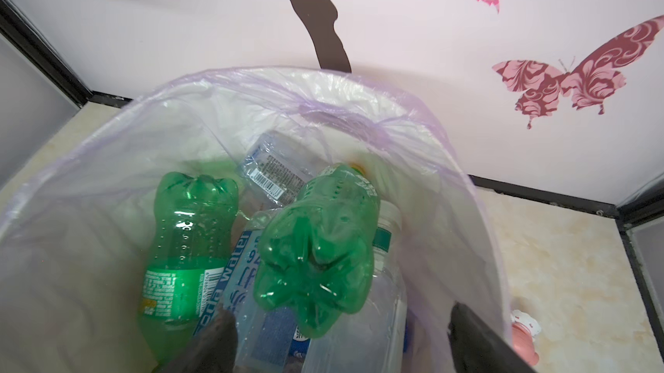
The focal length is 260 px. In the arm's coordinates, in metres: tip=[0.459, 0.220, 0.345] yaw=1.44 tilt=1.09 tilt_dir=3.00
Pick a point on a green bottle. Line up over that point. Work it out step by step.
Green bottle: pixel (194, 201)
Spot straight below the gripper: (337, 361)
Error right in the picture ≈ -0.125 m
Error up in the picture ≈ 0.094 m
Picture right, in the arm's axes = (cos(yaw), sin(yaw)) = (cos(1.44), sin(1.44)) = (0.130, 0.991)
Picture up, in the arm's axes = (-sin(yaw), cos(yaw)) = (-0.991, 0.130)
Move = error right * picture right + error up * picture up = -0.125 * (0.130, 0.991) + 0.094 * (-0.991, 0.130) = (-0.109, -0.112) m
Target = tip + move = (0.459, 0.220) + (-0.109, -0.112) = (0.350, 0.108) m
Distance to move = sqrt((-0.109)^2 + (-0.112)^2) = 0.156 m
Already lined up (within 0.02 m)? 0.156 >= 0.02, so no
